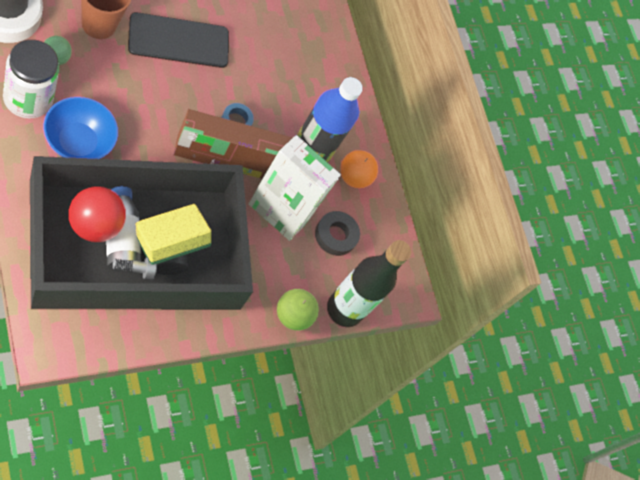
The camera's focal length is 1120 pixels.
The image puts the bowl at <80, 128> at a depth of 169 centimeters.
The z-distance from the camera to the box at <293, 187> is 161 centimeters.
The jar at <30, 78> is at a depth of 157 centimeters.
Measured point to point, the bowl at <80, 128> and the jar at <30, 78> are 14 centimeters apart.
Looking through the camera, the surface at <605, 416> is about 283 centimeters away.
